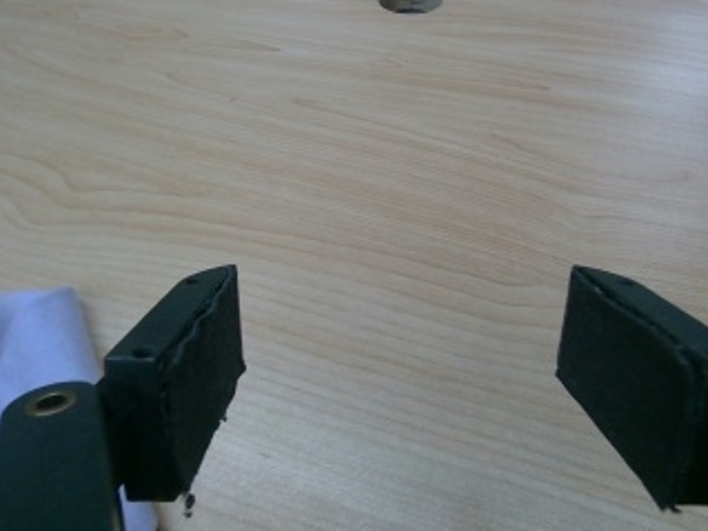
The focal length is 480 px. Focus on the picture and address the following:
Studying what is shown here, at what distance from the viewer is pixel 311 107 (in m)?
0.278

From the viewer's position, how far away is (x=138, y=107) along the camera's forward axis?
0.931ft

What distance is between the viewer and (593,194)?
22.4 cm

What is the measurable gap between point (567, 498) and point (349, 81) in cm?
24.7

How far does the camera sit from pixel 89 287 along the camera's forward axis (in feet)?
0.653

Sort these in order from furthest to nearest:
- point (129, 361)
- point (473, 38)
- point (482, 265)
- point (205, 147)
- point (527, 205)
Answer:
point (473, 38) > point (205, 147) > point (527, 205) > point (482, 265) > point (129, 361)

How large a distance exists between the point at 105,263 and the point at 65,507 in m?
0.179

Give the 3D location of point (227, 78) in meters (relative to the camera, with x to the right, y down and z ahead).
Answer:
(-0.079, -0.117, 0.301)

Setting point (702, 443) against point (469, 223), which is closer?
point (702, 443)

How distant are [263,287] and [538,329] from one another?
108mm

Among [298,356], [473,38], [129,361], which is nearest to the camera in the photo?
[129,361]

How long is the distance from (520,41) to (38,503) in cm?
35.3

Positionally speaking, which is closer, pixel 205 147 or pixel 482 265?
pixel 482 265

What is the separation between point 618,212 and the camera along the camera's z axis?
0.216 metres

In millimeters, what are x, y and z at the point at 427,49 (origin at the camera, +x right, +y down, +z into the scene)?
(48, -142, 316)

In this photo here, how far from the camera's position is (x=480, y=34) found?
0.328 metres

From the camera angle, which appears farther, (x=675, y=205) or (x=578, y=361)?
(x=675, y=205)

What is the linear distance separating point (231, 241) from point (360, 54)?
17.4 centimetres

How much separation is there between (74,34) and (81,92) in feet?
0.280

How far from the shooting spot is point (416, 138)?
255 mm

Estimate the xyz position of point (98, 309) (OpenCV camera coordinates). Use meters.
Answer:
(-0.101, 0.018, 0.192)

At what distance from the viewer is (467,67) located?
300mm

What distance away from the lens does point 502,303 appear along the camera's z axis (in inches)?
7.35
